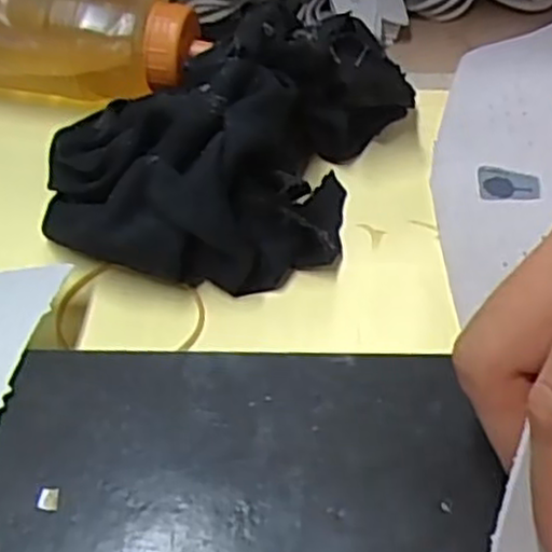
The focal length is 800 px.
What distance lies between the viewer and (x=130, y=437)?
0.21m

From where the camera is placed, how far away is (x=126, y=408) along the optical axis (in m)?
0.21

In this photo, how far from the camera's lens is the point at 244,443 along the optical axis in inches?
8.04

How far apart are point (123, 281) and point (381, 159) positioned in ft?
0.36

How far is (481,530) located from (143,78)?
210 mm

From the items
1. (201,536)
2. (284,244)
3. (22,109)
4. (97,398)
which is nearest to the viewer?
(201,536)

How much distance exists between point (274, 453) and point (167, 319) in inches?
2.83

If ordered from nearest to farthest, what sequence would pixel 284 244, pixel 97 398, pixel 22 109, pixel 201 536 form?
pixel 201 536, pixel 97 398, pixel 284 244, pixel 22 109

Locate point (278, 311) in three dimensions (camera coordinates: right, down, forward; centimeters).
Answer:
(0.1, 1.1, 25.9)

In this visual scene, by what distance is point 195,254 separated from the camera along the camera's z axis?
24.7cm

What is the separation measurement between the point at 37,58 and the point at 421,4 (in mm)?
172

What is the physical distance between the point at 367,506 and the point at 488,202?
134 mm

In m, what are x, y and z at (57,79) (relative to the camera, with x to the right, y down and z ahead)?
(-0.087, -0.078, 0.312)

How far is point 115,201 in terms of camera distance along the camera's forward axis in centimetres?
25.6

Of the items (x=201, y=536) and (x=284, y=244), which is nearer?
(x=201, y=536)

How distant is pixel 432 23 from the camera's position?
364mm

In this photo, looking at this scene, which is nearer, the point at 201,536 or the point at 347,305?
the point at 201,536

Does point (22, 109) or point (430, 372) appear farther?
point (22, 109)

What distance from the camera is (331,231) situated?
28.0cm

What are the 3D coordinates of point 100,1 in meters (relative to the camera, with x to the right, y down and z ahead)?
(-0.070, -0.110, 0.315)

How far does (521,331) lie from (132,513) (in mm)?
100

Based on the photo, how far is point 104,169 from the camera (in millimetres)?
273

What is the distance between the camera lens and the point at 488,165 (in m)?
0.30
